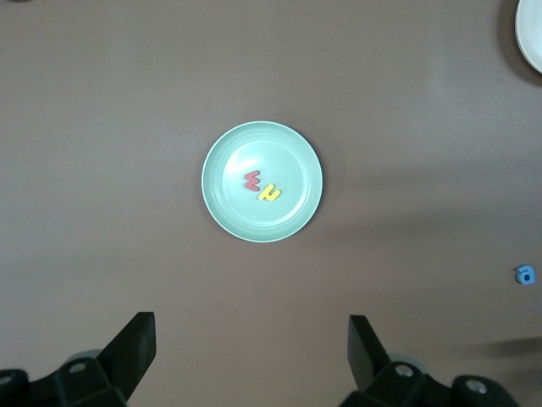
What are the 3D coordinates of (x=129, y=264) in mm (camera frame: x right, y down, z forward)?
(-265, 104, 598)

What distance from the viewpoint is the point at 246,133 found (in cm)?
54.2

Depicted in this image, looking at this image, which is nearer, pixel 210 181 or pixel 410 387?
pixel 410 387

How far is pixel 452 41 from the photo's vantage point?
0.522m

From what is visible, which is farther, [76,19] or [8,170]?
[8,170]

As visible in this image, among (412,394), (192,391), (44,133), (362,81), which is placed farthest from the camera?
(192,391)

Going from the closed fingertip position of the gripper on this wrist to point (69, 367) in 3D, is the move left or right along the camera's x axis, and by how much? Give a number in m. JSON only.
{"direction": "left", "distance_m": 0.054}

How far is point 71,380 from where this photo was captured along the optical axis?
98 millimetres

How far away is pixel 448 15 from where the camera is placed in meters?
0.518

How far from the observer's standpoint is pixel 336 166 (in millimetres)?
557

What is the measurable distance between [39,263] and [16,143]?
22.0 cm

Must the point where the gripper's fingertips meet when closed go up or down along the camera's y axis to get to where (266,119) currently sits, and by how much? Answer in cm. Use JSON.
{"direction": "up", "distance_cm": 20.9}

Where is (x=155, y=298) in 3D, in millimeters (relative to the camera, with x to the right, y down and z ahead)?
(-219, 170, 605)

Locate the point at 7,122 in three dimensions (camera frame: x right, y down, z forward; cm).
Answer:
(-46.9, -14.9, 57.3)

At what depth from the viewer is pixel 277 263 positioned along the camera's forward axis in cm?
58.5

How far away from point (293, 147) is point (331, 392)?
0.460 m

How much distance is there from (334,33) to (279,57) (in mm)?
96

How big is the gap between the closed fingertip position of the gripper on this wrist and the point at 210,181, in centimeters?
41.3

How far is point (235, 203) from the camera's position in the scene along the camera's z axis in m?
0.566

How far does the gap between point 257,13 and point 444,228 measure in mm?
477

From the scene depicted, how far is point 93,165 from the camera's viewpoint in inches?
22.70

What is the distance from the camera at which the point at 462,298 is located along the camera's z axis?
1.897 ft

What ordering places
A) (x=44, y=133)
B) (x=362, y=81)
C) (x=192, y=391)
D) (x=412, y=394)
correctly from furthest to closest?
(x=192, y=391) → (x=44, y=133) → (x=362, y=81) → (x=412, y=394)

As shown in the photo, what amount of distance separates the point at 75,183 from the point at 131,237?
0.452ft

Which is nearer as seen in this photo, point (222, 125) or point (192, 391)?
point (222, 125)

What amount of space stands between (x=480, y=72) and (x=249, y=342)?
0.610 m

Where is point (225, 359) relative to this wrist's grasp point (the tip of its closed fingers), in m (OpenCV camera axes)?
(-0.080, 0.225, 0.451)
